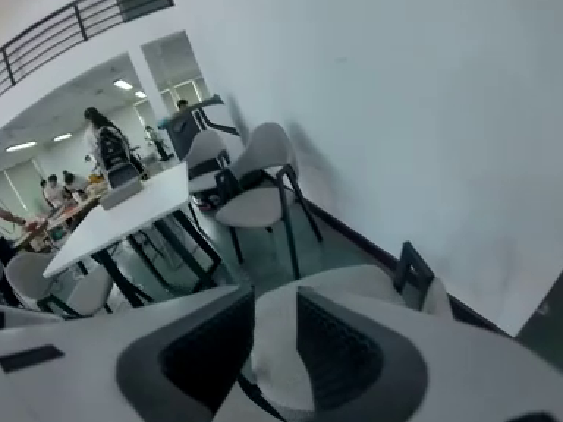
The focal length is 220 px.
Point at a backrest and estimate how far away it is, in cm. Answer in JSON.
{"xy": [267, 148], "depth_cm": 130.5}
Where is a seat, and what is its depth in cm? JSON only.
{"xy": [264, 205], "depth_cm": 117.1}
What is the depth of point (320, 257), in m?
1.287
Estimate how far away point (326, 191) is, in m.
1.362
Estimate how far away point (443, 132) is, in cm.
53.1
